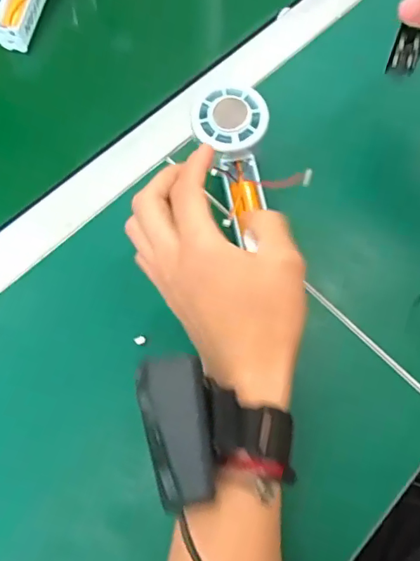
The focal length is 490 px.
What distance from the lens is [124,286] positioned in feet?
1.240

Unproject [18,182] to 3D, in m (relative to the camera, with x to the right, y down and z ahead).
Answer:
(-0.441, -0.225, 1.110)

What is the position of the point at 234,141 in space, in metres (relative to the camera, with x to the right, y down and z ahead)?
(0.018, -0.102, 0.353)

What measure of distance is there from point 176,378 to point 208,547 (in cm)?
7.7

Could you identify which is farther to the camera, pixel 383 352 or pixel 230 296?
pixel 383 352

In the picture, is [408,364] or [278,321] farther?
[408,364]

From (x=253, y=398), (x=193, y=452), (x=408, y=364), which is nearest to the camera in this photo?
(x=193, y=452)

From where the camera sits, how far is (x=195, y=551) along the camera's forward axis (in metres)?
0.234

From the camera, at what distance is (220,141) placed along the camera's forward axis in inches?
13.87

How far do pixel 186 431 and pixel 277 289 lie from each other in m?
0.087

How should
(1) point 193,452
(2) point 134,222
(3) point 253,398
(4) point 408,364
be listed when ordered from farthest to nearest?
(4) point 408,364 > (2) point 134,222 > (3) point 253,398 > (1) point 193,452

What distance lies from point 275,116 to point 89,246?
21.6 centimetres

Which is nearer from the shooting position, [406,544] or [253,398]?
[253,398]

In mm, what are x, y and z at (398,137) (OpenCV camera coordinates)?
(176, -133, 442)

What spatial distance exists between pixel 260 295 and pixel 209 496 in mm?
99

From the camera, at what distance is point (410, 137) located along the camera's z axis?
1.438 feet

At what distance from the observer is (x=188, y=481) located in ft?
0.772

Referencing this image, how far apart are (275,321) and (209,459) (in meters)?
0.077

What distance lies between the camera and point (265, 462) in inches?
10.40

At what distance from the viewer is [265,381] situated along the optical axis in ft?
0.880

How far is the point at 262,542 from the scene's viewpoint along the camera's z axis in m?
0.250

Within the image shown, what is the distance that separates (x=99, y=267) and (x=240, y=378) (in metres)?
0.165

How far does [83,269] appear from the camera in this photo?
378mm
